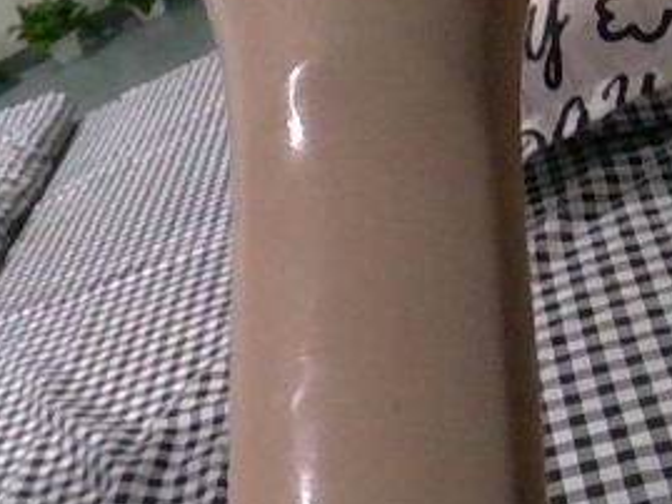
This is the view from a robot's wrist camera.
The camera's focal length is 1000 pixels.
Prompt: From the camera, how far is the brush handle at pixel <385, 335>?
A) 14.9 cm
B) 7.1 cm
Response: B) 7.1 cm

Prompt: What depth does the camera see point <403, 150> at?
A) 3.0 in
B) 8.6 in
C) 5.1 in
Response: A) 3.0 in

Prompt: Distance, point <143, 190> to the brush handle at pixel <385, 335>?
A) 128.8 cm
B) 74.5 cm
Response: A) 128.8 cm

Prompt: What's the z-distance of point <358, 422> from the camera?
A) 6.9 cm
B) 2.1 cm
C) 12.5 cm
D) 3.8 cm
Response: A) 6.9 cm

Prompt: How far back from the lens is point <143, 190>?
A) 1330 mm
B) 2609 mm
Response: A) 1330 mm

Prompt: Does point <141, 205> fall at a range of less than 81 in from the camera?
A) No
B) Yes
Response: B) Yes

